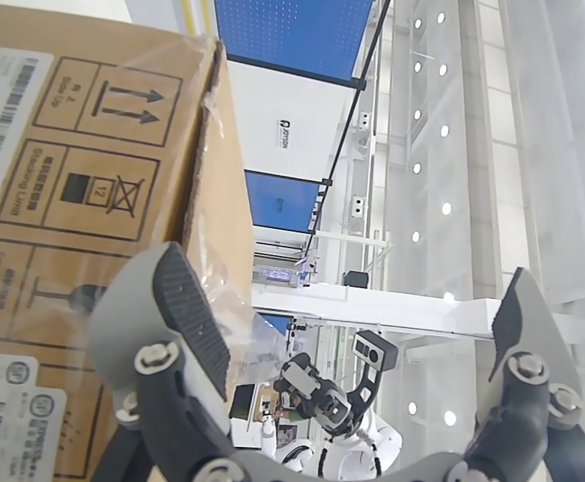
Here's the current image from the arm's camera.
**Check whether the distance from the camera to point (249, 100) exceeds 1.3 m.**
Yes

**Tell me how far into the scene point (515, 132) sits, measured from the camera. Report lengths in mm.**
Approx. 6470 mm

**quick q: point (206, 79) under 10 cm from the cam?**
No

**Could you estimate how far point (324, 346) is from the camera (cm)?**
Approx. 795 cm

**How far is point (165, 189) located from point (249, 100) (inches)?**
Approx. 112 in

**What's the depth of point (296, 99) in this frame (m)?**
Approx. 2.63 m

